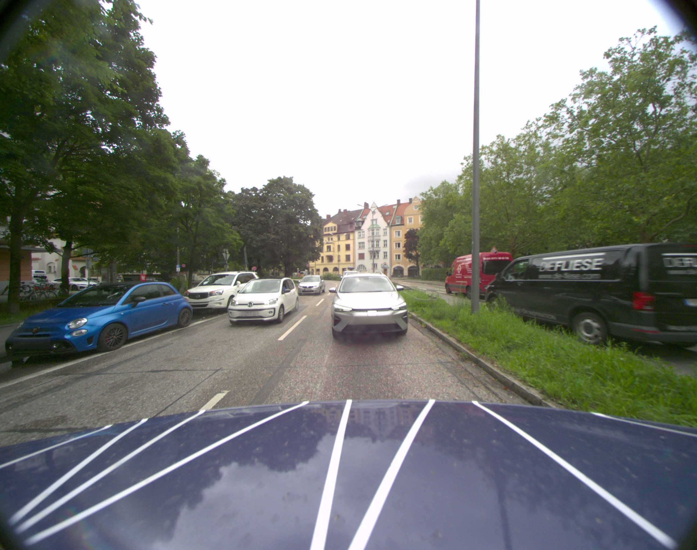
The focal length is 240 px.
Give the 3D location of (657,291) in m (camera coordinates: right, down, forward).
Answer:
(4.75, 0.22, 3.78)

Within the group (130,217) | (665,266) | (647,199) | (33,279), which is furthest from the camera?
(33,279)

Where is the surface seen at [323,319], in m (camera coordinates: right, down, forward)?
(-0.98, 1.53, 8.88)

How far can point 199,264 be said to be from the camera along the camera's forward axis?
42690 mm

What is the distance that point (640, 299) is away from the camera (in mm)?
3959

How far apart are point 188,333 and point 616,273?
10.2 m

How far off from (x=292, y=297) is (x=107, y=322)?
5.10m

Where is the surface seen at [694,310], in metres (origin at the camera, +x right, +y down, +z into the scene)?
(4.60, 0.43, 3.27)

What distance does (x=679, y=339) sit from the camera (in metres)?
3.42

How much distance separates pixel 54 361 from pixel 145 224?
7.79 meters

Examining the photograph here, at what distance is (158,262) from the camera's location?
3754cm

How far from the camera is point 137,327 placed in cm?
586

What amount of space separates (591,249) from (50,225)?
6178 centimetres

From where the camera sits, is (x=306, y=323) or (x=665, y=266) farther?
(x=306, y=323)

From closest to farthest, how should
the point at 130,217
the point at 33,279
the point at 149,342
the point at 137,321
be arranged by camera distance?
the point at 137,321 → the point at 149,342 → the point at 130,217 → the point at 33,279

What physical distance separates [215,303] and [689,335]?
1202 cm

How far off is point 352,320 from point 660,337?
476cm

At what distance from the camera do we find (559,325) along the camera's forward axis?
17.5 feet

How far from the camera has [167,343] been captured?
20.7ft

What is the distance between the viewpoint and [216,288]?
1069cm

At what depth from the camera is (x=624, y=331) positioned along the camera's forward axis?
4206 mm

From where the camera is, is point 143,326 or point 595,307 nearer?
point 595,307

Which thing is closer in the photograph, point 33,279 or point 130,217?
point 130,217
